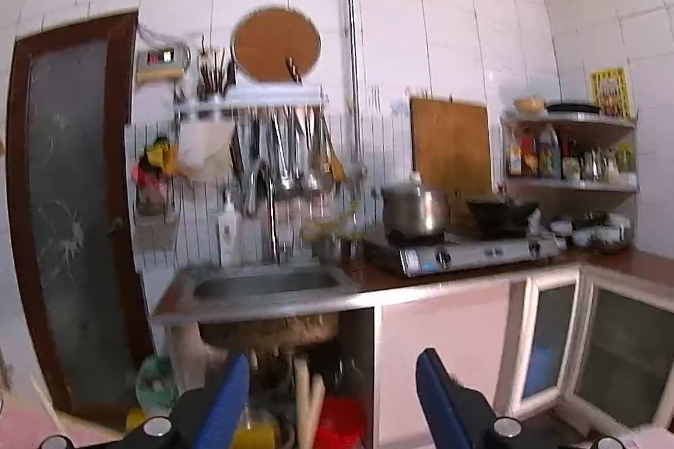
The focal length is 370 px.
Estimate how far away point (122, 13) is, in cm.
115.1
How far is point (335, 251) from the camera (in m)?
1.44
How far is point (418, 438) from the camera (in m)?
1.24
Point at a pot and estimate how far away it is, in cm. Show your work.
Pixel: (413, 212)
Edges: (383, 207), (446, 204)
Span in pixels = √((446 - 383)² + (207 - 204)²) = 63 px
Real span ≈ 22.0 cm
Distance = focal length × real span / span in pixels = 370 × 22.0 / 63 = 129.2 cm
